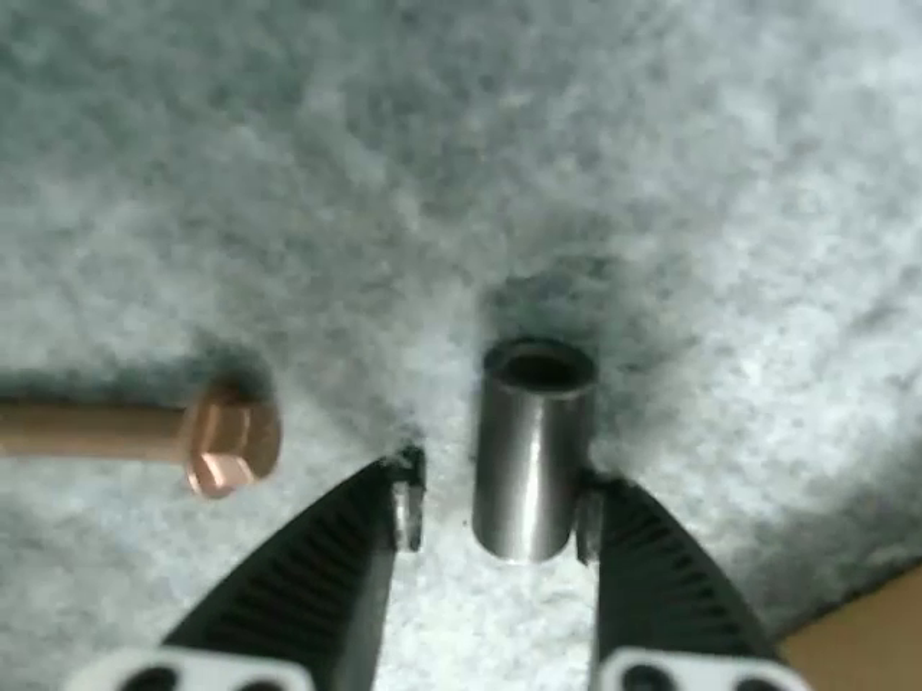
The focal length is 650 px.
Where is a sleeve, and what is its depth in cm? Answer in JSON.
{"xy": [535, 449], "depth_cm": 9.4}
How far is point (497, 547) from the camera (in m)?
0.11
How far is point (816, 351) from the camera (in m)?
0.10
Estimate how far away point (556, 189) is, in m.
0.09
